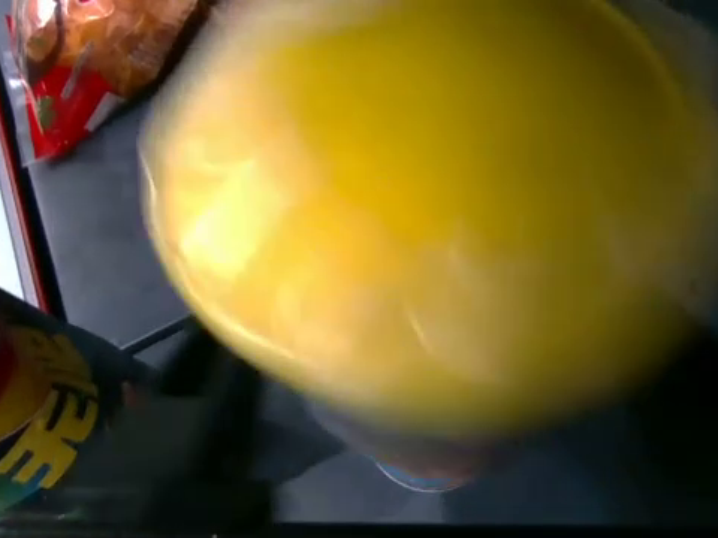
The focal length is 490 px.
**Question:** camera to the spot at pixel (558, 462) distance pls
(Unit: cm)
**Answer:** Close to 22.9 centimeters.

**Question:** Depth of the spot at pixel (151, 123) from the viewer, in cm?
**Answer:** 36.5 centimeters or so.

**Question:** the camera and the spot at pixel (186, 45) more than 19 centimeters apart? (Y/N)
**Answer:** Y

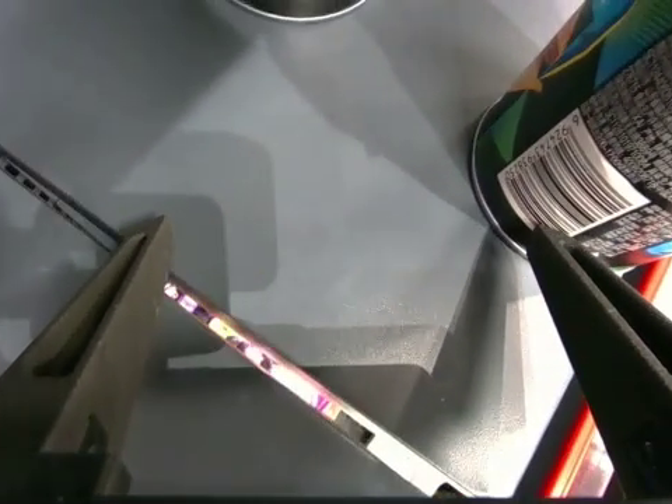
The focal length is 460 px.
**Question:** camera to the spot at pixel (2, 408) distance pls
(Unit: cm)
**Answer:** Close to 7.1 centimeters.

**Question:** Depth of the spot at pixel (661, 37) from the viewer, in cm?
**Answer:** 8.4 centimeters or so.

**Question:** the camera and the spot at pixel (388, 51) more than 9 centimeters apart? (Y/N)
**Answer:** Y

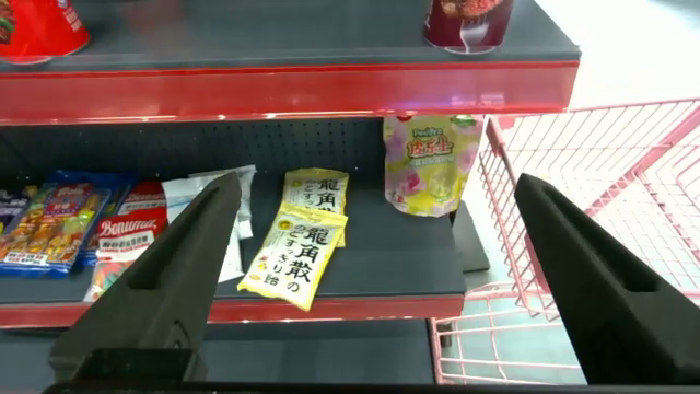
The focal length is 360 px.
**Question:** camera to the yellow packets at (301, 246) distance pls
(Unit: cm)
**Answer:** Close to 64.1 centimeters.

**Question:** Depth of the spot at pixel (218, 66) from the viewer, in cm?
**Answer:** 28.4 centimeters or so.

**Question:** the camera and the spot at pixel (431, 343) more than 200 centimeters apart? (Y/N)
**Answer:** N

